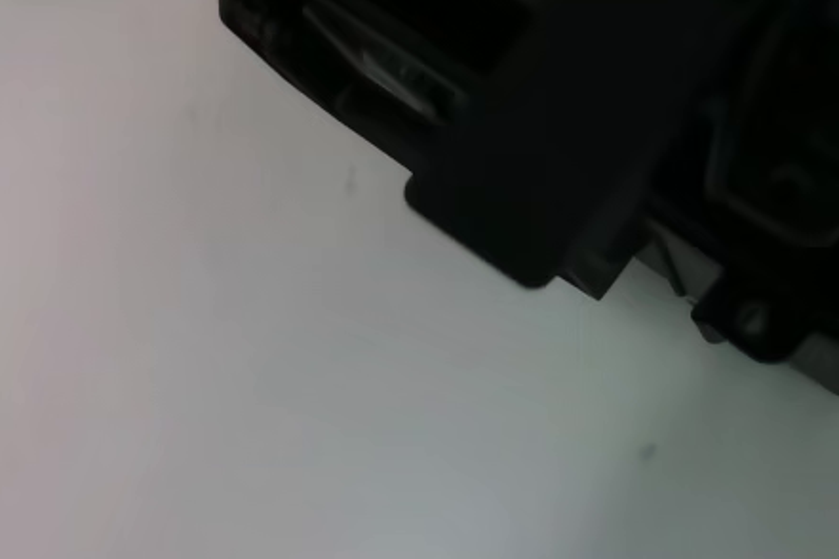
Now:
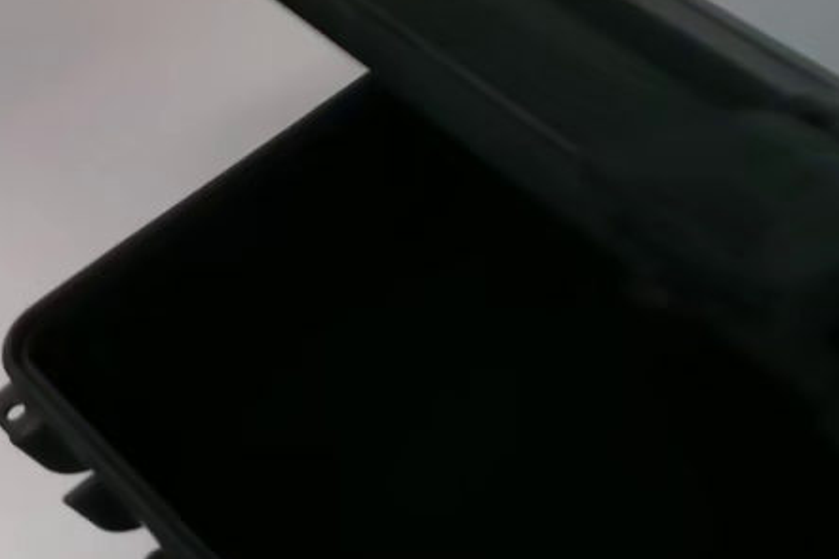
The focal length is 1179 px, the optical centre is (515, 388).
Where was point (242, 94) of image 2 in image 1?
out of view
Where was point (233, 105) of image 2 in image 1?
out of view
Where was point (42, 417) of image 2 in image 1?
out of view
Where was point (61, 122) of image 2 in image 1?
out of view
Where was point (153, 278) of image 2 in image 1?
out of view
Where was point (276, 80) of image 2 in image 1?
out of view
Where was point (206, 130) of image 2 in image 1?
out of view
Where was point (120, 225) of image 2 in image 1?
out of view
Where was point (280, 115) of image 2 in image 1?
out of view
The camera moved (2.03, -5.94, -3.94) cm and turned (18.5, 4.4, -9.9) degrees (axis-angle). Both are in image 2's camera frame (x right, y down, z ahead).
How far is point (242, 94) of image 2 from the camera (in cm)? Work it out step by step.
In image 1: out of view, so can't triangulate
Depth by eye ≈ 53.0 cm
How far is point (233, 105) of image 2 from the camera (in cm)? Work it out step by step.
In image 1: out of view, so can't triangulate
Depth by eye ≈ 52.7 cm
